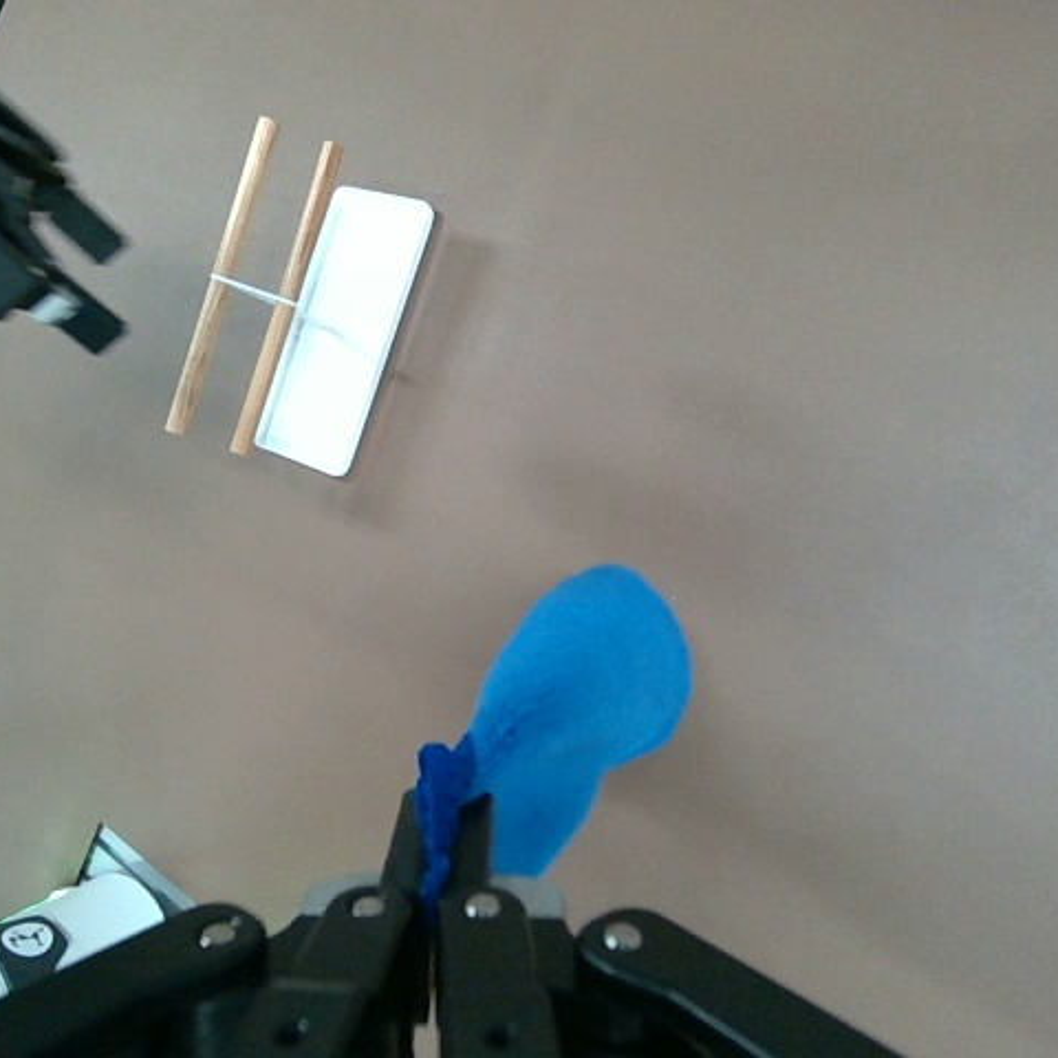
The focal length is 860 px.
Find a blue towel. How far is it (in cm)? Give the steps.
Location: (583, 693)
Endpoints: (481, 692), (594, 797)
Span in the image = sqrt((594 - 481)**2 + (797 - 692)**2) = 154 px
Physical span ~ 3.4 cm
Depth = focal length * physical span / span in the image = 860 * 3.4 / 154 = 19.0 cm
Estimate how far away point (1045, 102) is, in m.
0.52
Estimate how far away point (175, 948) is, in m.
0.11
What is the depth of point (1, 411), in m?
0.93
